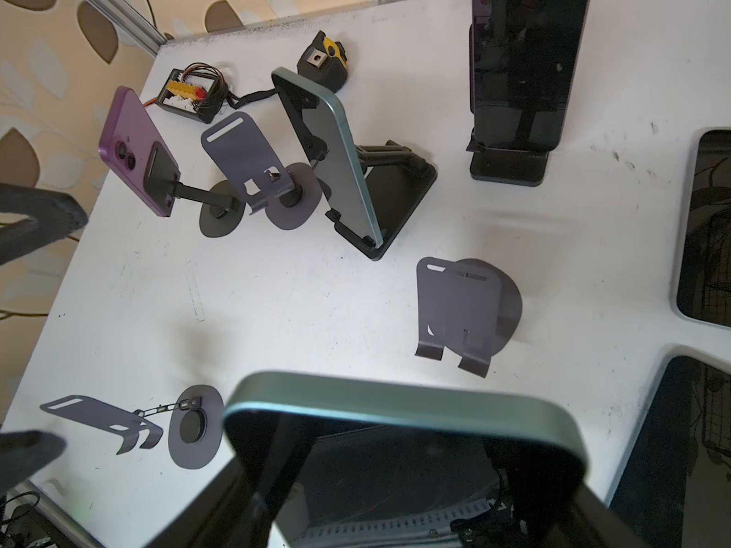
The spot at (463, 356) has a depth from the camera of 0.234 meters.
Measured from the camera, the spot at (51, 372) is 0.532 meters away.
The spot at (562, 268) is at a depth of 0.250 meters.
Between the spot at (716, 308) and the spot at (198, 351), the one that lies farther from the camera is the spot at (198, 351).
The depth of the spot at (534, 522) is 0.068 meters.
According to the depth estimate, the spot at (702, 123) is 0.225 meters from the camera.
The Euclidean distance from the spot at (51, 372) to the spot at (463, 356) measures 0.632 meters.
